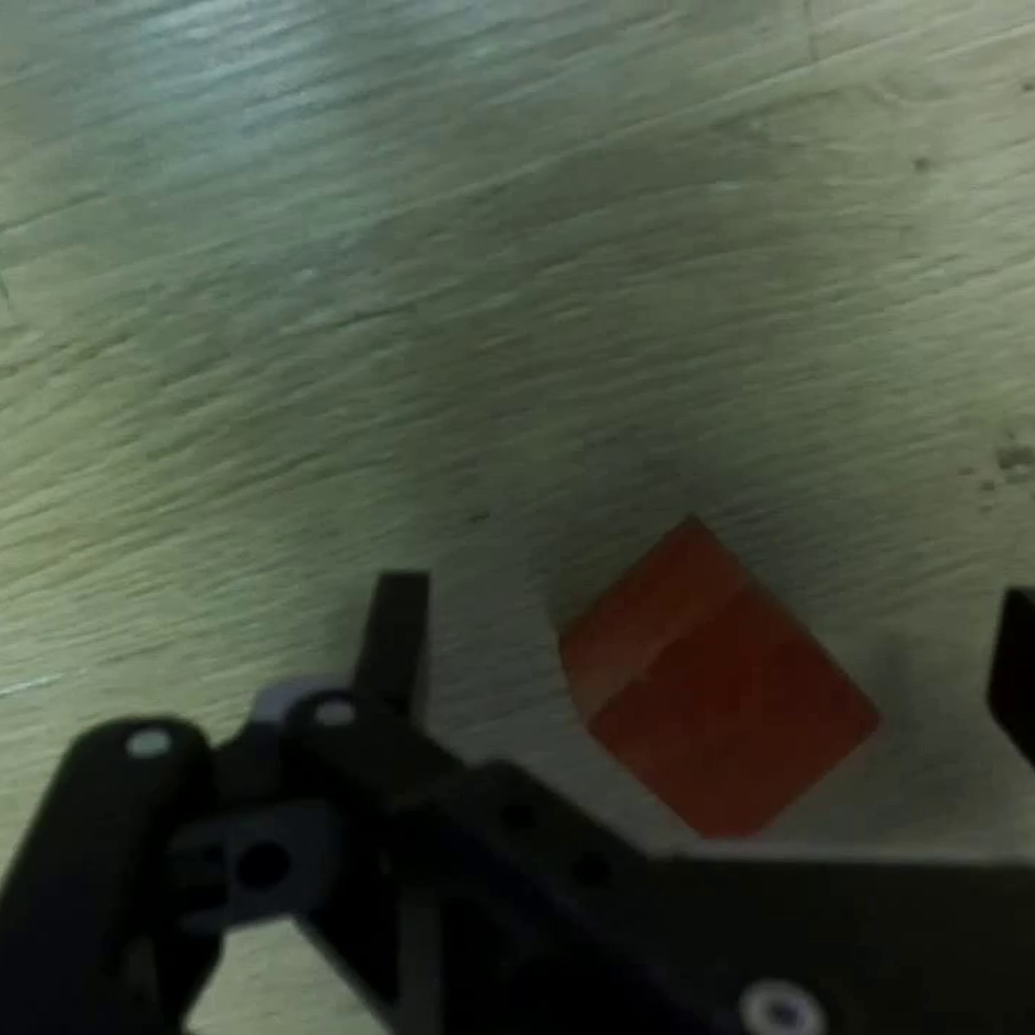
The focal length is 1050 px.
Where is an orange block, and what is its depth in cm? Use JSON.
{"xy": [719, 702], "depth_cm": 18.0}
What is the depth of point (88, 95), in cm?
18.9
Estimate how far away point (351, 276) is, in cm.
20.0
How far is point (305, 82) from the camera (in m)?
0.191
